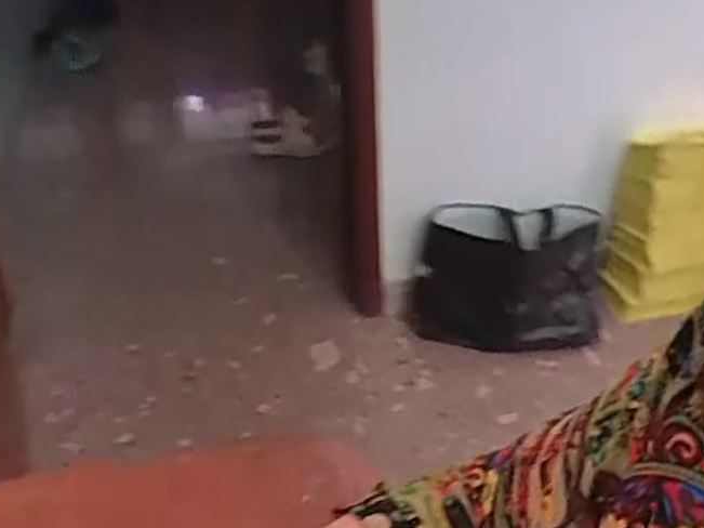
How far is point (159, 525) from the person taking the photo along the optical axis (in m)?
0.441

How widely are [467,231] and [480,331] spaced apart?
0.212 metres

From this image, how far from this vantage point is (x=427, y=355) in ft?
5.115

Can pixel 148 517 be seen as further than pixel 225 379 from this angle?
No

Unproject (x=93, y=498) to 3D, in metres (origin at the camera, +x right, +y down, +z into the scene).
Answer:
(-0.146, 0.132, 0.444)

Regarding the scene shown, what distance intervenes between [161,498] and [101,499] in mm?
33

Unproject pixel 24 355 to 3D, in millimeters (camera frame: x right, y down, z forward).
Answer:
(-671, 187, 1617)

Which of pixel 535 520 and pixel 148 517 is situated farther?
pixel 148 517

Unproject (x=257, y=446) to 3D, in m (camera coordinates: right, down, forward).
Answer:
(-0.060, 0.117, 0.499)

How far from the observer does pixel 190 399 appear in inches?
60.63

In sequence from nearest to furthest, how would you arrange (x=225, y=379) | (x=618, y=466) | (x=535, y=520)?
(x=618, y=466) → (x=535, y=520) → (x=225, y=379)

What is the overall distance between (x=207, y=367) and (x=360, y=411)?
0.327 meters

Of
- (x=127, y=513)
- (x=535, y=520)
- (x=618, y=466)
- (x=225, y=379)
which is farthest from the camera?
(x=225, y=379)

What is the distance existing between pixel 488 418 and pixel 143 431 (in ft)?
2.150

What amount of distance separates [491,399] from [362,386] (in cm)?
25.6

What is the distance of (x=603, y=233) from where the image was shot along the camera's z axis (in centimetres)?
154.6

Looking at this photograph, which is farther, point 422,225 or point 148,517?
point 422,225

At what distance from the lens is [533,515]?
1.065 ft

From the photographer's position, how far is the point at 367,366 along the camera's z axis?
61.45 inches

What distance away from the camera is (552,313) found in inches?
60.26

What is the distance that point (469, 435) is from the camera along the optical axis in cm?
144.3

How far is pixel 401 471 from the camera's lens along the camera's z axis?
1.419 meters

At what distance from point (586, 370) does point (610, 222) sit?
1.000ft
